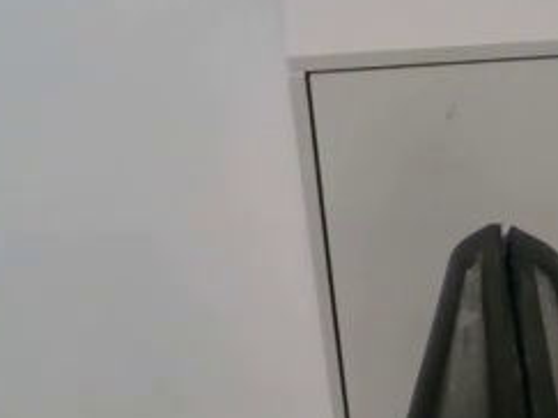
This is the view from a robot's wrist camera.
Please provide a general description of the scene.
The view shows a plain, pale surface on the left and a framed, light-coloured panel on the right, with a thin dark gap along the panel's top and left edges. The dark fingers of a gripper extend into the view from the lower right corner.
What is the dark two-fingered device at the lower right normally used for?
Gripping and holding objects.
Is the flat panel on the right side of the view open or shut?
The panel is shut.
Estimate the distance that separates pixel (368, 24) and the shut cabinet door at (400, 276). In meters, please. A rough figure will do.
0.22
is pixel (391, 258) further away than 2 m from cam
no
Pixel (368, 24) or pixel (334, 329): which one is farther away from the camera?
pixel (334, 329)
